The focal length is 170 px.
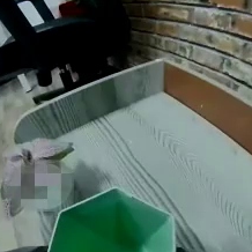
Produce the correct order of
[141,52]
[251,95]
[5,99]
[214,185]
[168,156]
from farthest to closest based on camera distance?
[5,99]
[141,52]
[251,95]
[168,156]
[214,185]

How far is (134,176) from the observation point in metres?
0.211

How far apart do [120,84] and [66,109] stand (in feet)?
0.327

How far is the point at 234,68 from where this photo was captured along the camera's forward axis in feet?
1.534

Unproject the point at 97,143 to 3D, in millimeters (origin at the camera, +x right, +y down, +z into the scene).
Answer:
(-43, 27, 264)

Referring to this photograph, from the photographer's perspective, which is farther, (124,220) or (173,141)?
(173,141)

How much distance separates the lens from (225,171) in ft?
0.658

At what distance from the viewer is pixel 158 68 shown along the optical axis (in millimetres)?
326

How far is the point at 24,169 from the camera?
0.150m

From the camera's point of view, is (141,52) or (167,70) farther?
(141,52)

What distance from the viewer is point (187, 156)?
22.6 cm

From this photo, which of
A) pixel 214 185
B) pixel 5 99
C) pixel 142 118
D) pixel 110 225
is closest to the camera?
pixel 110 225

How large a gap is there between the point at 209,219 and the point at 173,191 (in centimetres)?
5.0

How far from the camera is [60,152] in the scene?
6.39 inches

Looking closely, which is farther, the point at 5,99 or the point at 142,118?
the point at 5,99

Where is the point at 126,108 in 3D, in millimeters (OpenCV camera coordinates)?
(1, -33, 326)

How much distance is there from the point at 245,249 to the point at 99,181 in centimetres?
17.9

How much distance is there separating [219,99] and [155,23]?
546 mm

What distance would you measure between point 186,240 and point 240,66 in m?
0.480

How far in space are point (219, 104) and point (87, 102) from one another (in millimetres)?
201

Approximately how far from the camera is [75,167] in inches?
9.17

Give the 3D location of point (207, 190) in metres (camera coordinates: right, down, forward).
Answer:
(0.095, 0.070, 0.184)

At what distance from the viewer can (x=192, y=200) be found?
17.7 cm
